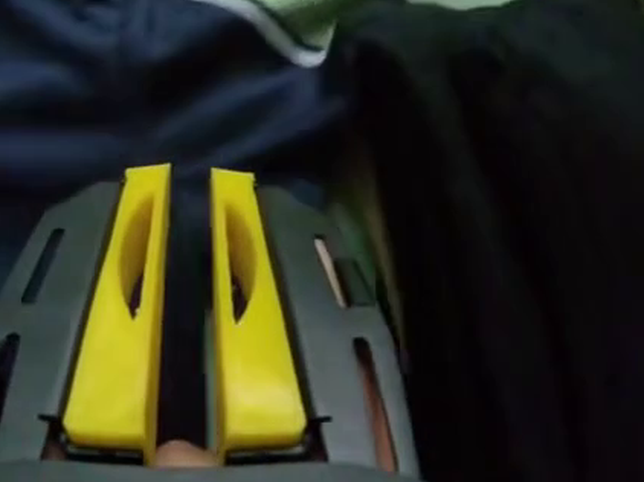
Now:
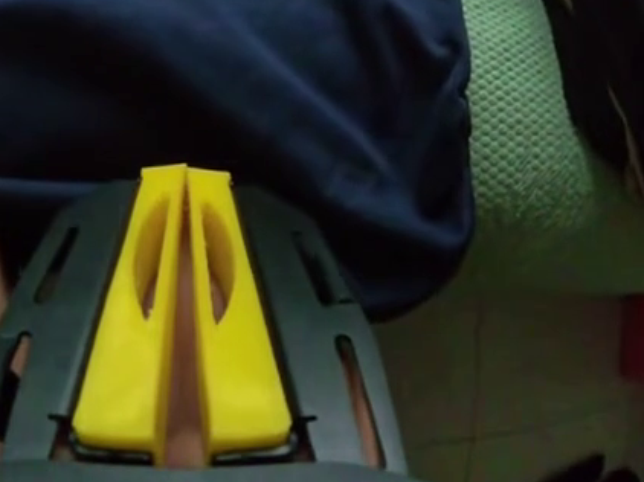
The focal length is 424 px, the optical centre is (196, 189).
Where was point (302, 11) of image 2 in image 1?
hidden
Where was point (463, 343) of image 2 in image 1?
out of view
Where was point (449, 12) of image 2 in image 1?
out of view
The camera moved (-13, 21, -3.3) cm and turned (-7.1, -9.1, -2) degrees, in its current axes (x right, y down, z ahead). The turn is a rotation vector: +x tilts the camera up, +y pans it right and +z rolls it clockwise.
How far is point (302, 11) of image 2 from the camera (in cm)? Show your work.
Same point in image 1: hidden, so can't triangulate
Depth by eye ~ 22.5 cm
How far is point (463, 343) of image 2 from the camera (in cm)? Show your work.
Same point in image 1: out of view, so can't triangulate
Depth by eye ~ 61.7 cm
